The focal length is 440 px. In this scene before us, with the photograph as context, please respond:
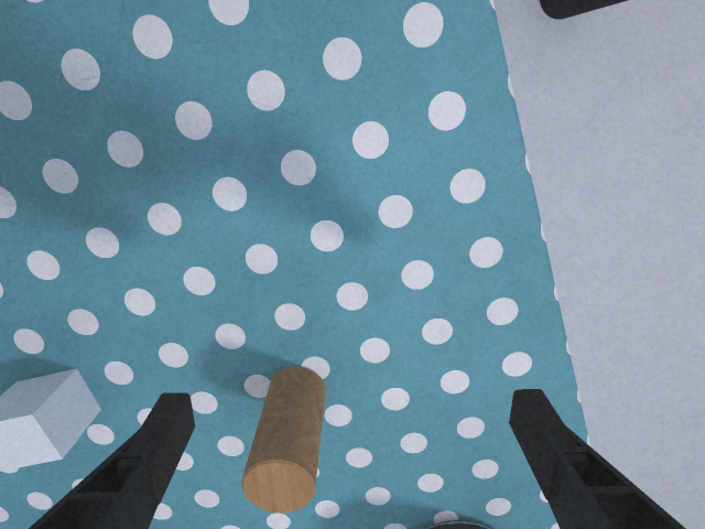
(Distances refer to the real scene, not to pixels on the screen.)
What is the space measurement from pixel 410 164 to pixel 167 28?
11.7 centimetres

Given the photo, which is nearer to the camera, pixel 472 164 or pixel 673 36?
pixel 472 164

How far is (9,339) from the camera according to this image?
9.57 inches

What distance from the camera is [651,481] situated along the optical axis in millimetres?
1348

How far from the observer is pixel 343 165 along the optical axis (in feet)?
0.666

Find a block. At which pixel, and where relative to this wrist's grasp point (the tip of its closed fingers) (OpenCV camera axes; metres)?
(43, 418), offset (-0.156, 0.032, 0.084)

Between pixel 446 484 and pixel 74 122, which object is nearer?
pixel 74 122

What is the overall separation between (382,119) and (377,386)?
145 mm

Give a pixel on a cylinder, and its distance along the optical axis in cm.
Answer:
(286,443), 19.5 cm

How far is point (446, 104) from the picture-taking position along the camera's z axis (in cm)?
19.2

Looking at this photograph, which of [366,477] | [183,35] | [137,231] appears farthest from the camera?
[366,477]

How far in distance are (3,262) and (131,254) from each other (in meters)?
0.067

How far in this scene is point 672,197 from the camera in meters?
1.004

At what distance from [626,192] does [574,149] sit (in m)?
0.166

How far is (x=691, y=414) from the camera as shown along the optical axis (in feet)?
4.089

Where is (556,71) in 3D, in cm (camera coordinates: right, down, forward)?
(42.0, -39.7, 90.5)

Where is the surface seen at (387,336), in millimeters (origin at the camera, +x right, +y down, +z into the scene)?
(19, 39, 239)

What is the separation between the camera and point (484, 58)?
185 millimetres

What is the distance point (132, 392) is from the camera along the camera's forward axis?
256mm
